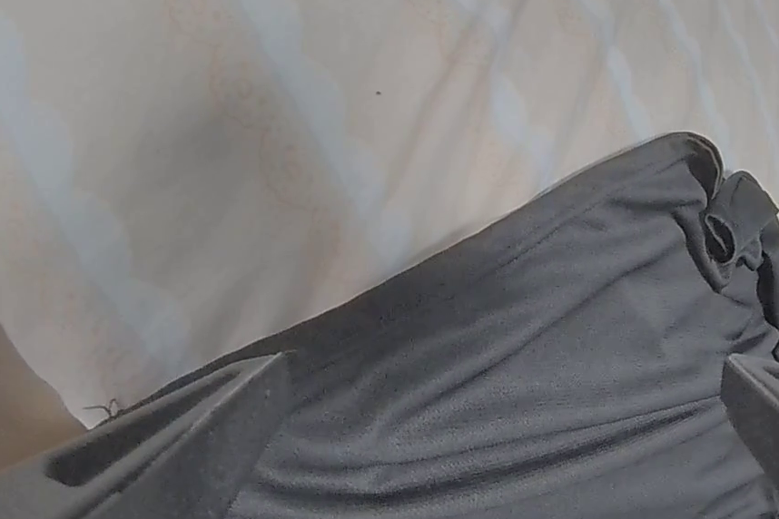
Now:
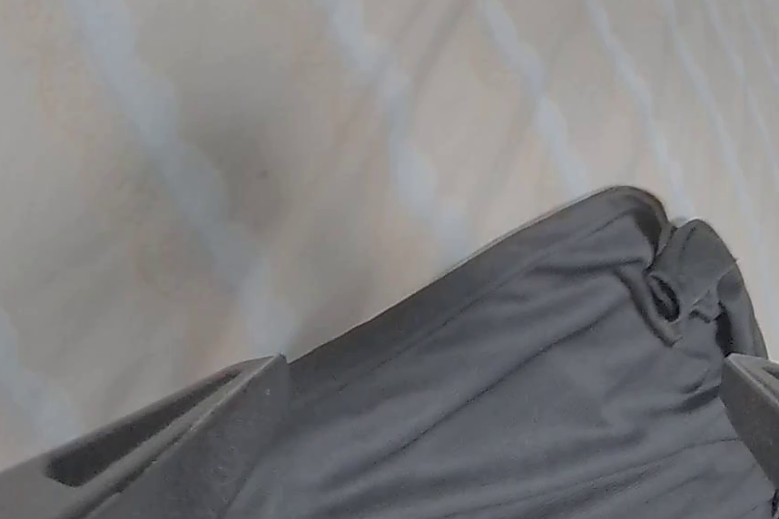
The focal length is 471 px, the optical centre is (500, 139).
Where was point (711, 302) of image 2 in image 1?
[755, 250]
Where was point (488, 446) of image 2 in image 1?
[568, 368]
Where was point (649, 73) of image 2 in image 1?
[698, 34]
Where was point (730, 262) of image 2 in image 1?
[772, 213]
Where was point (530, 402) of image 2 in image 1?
[604, 328]
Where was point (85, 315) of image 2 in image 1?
[203, 222]
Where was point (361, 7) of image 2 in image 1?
out of view
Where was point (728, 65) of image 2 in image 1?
[764, 34]
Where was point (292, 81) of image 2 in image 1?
[403, 9]
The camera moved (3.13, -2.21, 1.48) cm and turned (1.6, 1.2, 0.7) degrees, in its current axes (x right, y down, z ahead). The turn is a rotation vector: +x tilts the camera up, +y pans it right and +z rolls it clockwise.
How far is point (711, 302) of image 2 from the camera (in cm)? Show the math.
In image 1: (755, 250)
Lens distortion: too large to triangulate
Depth by eye ~ 27.4 cm
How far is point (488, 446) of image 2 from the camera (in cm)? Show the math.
In image 1: (568, 368)
Lens distortion: too large to triangulate
Depth by eye ~ 17.0 cm
